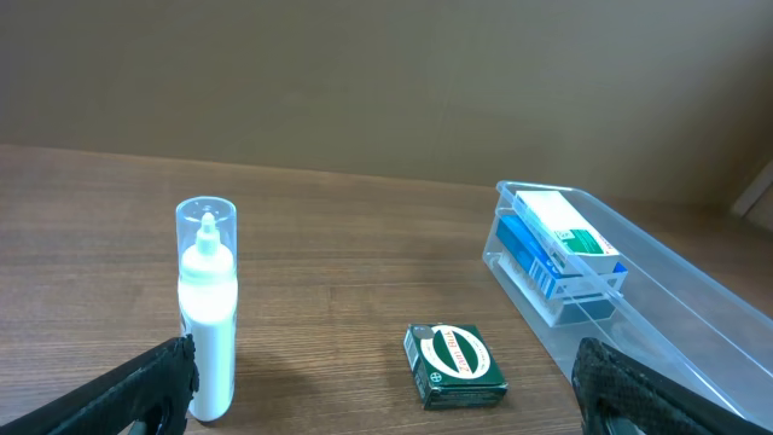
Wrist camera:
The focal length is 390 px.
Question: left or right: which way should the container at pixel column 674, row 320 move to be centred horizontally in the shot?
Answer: left

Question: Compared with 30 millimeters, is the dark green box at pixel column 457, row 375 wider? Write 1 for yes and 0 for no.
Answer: 1

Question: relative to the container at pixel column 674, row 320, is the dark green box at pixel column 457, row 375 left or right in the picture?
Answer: left

